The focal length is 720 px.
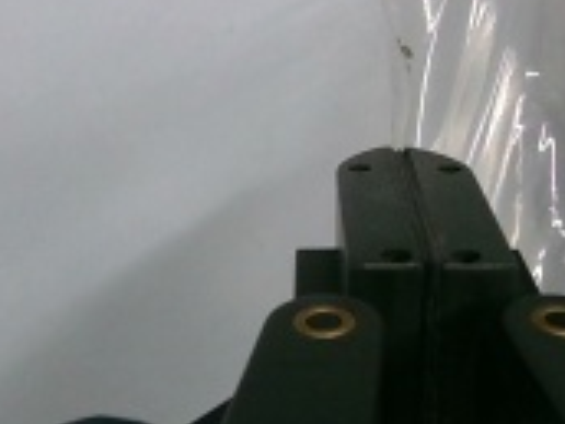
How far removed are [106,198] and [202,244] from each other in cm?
1.9

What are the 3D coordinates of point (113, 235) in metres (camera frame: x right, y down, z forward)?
(-0.030, 0.004, 0.131)

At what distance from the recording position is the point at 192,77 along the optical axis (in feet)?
0.49

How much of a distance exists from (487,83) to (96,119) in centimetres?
8.5

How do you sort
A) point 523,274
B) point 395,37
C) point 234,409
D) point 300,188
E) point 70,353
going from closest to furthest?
point 234,409 → point 523,274 → point 70,353 → point 300,188 → point 395,37

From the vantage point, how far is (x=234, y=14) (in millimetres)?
157

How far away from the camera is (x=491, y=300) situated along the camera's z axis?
0.08 metres

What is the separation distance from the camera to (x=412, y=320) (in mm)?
85

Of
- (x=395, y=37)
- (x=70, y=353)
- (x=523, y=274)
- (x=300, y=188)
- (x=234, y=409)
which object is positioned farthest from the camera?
(x=395, y=37)

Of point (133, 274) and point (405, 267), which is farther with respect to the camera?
point (133, 274)

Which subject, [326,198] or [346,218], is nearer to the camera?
[346,218]

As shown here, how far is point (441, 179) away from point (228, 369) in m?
0.05

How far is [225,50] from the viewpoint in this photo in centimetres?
15.2

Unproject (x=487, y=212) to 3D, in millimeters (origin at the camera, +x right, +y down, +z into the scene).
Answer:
(28, 0, 96)

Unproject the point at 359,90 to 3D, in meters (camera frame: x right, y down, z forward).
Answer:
(0.017, -0.026, 0.153)

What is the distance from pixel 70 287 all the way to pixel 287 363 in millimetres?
65

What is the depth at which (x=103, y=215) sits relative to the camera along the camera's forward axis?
0.433 feet

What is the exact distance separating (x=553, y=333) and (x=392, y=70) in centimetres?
9.5

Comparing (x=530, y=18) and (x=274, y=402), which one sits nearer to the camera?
(x=274, y=402)

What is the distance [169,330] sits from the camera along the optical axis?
125 mm

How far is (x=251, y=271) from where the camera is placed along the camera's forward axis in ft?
0.43

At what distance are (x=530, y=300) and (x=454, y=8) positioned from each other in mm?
107

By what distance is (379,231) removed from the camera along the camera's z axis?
9.3cm
